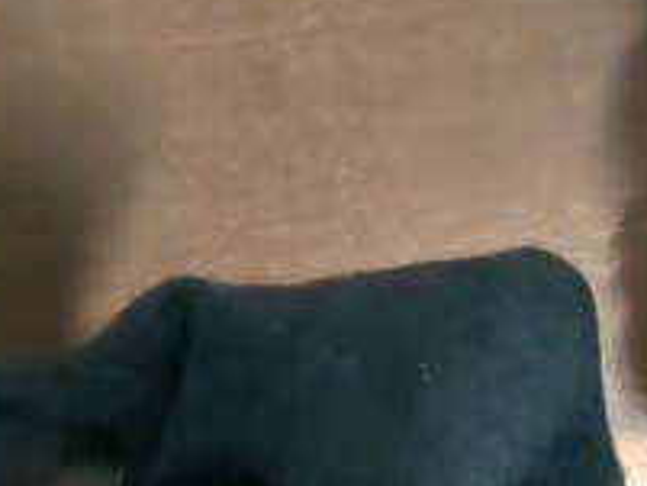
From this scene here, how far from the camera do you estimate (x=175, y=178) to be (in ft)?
1.45

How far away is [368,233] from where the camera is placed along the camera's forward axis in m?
0.44

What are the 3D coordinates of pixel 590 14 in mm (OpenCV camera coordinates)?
(108, -94, 451)

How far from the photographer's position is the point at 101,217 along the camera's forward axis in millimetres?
439

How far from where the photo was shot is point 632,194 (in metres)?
0.45

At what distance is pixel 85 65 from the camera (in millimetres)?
443

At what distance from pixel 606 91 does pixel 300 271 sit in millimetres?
144

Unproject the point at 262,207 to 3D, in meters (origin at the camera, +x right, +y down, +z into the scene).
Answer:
(-0.027, -0.015, 0.441)

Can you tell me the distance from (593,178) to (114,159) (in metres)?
0.20

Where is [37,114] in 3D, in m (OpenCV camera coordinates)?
(-0.125, -0.056, 0.441)

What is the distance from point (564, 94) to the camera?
17.63 inches

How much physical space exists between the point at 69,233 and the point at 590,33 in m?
0.23

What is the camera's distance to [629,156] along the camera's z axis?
446mm

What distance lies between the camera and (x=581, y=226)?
1.456 feet

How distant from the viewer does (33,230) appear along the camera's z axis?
17.22 inches
